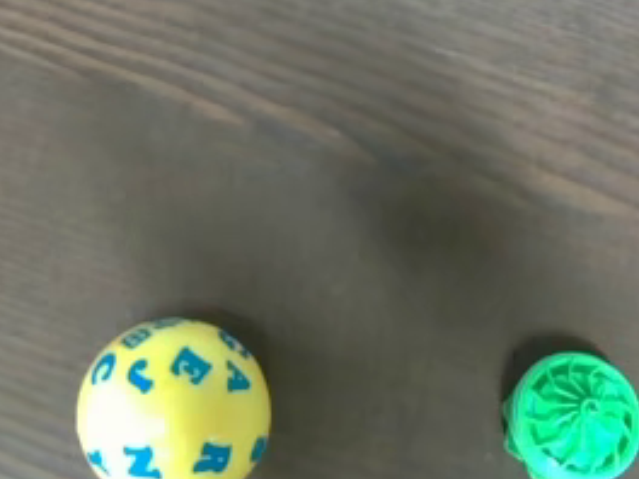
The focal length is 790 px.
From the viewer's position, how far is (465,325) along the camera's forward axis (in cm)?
33.1

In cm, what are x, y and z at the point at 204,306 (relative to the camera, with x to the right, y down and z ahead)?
(-4.7, 2.8, 32.8)

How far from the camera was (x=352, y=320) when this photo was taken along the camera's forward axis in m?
0.328

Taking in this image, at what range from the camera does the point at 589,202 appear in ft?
1.172

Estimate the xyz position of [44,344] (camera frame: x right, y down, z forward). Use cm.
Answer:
(-10.9, 4.3, 31.7)

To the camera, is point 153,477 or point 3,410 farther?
point 3,410

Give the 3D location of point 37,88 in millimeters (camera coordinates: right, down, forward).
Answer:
(-125, -66, 363)

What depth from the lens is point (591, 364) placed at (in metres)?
0.301

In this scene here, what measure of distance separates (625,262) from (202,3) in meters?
0.231

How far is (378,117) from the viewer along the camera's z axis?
1.206 ft

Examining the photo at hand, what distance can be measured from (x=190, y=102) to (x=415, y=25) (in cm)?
11.5

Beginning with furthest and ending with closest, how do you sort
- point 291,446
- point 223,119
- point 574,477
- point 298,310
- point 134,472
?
point 223,119 → point 298,310 → point 291,446 → point 574,477 → point 134,472

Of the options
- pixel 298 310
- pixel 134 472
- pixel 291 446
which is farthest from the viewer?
pixel 298 310

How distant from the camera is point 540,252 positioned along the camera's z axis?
346 millimetres

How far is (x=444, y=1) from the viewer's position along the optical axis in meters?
0.396

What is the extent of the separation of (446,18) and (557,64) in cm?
5.9

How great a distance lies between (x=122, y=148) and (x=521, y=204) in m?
0.179

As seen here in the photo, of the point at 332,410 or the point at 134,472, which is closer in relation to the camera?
the point at 134,472

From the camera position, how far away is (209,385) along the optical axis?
9.93 inches

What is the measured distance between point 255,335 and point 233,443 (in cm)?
7.4

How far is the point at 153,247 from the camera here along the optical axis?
1.102 ft

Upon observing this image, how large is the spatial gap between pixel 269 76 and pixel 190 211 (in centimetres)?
7.7

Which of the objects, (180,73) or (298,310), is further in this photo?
(180,73)
